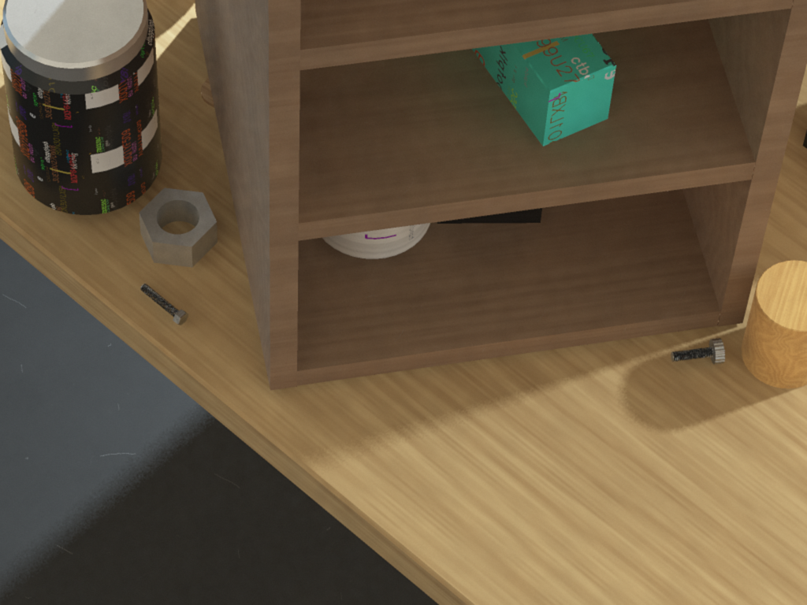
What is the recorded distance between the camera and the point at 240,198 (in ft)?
5.026

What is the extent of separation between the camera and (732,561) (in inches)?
57.72

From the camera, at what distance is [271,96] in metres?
1.303

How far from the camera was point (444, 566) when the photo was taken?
1.458 m

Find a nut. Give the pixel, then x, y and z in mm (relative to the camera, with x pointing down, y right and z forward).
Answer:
(173, 211), at (-52, -131, 1571)

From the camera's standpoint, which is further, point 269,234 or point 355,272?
point 355,272

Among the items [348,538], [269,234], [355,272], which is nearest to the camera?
[269,234]

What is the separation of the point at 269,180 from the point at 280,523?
0.936m

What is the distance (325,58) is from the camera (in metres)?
1.288

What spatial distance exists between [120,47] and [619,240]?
305 mm

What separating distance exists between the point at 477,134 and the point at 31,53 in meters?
0.246

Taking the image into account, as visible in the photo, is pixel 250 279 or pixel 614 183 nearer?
pixel 614 183

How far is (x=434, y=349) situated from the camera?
59.66 inches

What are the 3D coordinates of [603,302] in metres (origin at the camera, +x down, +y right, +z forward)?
(0.000, 0.112, 1.538)

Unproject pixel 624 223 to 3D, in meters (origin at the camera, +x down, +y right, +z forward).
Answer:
(-0.045, 0.126, 1.569)

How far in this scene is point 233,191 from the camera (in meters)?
1.572

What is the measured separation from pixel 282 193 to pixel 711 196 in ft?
0.912

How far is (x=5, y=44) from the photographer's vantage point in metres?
1.496
